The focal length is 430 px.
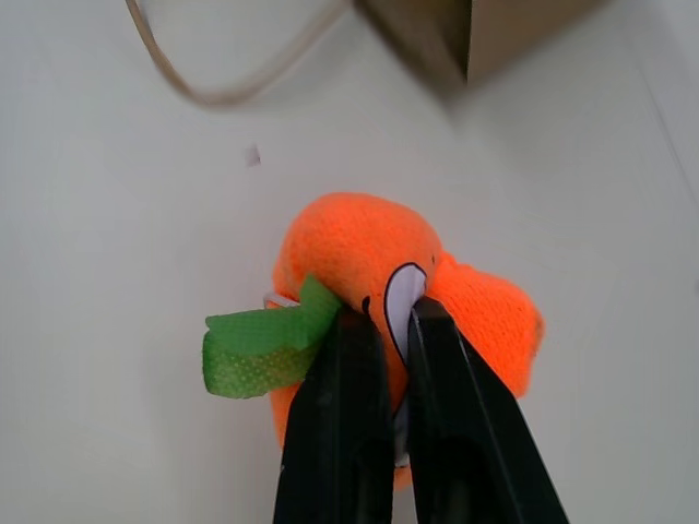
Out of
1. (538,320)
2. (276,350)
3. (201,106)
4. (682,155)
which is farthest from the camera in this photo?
(682,155)

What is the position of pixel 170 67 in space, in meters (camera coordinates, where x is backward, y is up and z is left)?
(-0.177, 0.080, 0.072)

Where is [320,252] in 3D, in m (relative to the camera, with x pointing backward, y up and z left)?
(-0.092, 0.002, 0.005)

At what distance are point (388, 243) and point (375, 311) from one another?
1.6 centimetres

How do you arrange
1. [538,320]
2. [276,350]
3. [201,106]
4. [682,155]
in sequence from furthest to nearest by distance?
1. [682,155]
2. [201,106]
3. [538,320]
4. [276,350]

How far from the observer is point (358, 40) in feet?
0.665

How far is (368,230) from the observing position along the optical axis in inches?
3.62

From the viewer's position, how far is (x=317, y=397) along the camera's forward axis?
67 mm

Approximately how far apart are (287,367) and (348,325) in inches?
0.56

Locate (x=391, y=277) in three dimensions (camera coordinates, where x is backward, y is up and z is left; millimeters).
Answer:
(-86, -3, -9)

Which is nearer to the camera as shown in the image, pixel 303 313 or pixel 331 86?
pixel 303 313

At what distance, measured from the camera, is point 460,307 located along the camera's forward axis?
99 millimetres

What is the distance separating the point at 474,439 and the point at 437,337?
0.062 feet

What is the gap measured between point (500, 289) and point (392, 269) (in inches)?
1.40

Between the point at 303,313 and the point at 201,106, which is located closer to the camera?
the point at 303,313

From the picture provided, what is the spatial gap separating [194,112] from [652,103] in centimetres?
25.2

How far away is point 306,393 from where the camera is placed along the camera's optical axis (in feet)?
0.224

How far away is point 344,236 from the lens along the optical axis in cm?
9.1

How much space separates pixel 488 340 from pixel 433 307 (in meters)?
0.024

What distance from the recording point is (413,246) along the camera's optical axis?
94 mm

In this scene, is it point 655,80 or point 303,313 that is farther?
point 655,80

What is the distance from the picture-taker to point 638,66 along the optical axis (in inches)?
9.83

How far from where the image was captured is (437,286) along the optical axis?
3.92 inches
